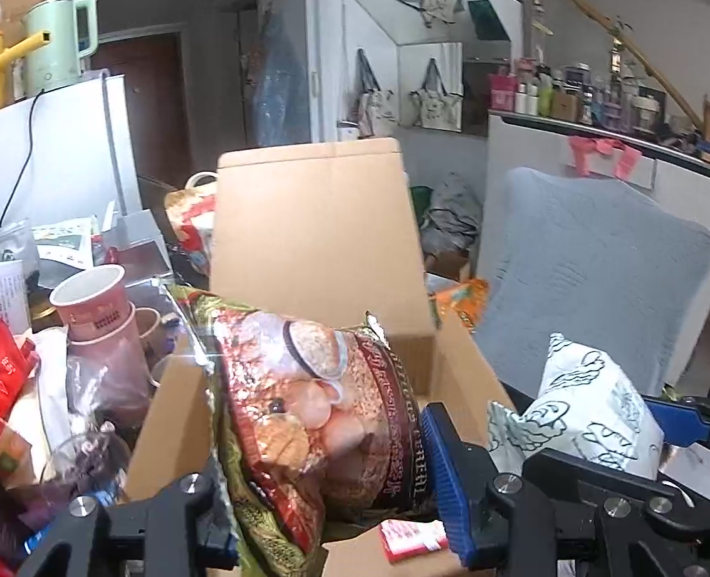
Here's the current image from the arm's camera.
**Give me the depth of the open cardboard box near (323, 237).**
411mm.

**How far is the open cardboard box near (323, 237) away from the red-and-green cereal bag near (323, 425)?**
341mm.

**I need the depth offset of the spot at (458, 305) relative to the small red-and-white packet near (411, 538), please.**
1253mm.

